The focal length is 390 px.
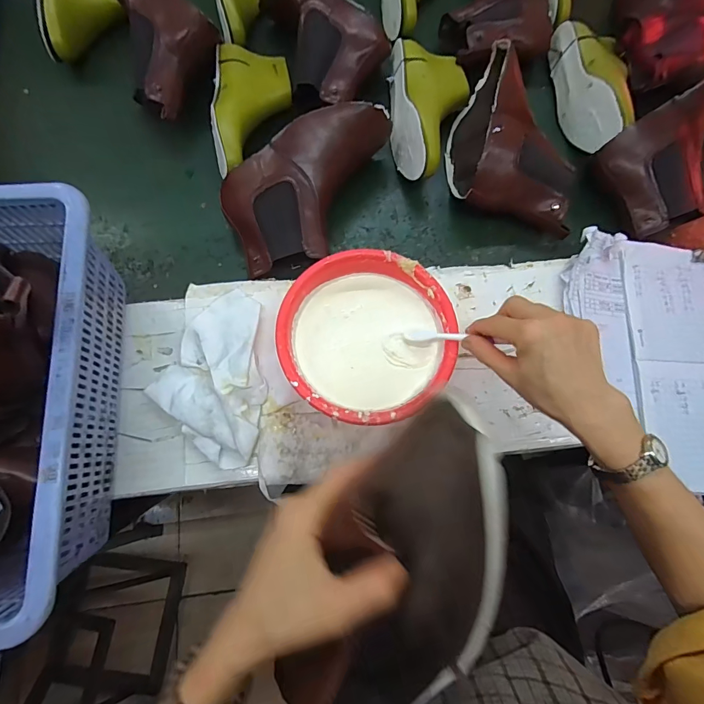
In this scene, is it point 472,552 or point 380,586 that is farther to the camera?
point 472,552

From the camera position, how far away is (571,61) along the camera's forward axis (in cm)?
60.9

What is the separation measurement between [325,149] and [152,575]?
1170mm

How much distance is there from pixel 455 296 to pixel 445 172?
225mm

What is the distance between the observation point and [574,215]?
1.921ft

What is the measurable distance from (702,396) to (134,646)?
52.79 inches

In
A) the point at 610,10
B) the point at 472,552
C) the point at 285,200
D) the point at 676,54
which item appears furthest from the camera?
the point at 610,10

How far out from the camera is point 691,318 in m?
0.499

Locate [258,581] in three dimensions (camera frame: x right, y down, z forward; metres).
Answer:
(-0.063, 0.154, 0.259)

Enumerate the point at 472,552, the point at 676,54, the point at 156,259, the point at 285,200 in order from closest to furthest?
the point at 472,552 → the point at 285,200 → the point at 156,259 → the point at 676,54

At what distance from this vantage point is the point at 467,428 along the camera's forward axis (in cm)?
29.9

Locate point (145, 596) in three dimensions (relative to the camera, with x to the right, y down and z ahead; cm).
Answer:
(-56.7, 67.2, 106.1)

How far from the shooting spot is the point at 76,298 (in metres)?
0.330

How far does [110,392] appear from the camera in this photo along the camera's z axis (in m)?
0.422

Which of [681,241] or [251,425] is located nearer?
[251,425]

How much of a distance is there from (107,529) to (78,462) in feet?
0.331

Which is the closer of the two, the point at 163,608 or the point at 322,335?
the point at 322,335

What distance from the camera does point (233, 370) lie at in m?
0.453

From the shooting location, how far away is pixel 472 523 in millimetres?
279

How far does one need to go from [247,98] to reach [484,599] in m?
0.653

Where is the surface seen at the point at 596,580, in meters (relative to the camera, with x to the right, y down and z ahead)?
(0.462, 0.431, 0.730)

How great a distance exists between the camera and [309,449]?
0.446 m

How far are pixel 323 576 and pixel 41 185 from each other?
0.404m
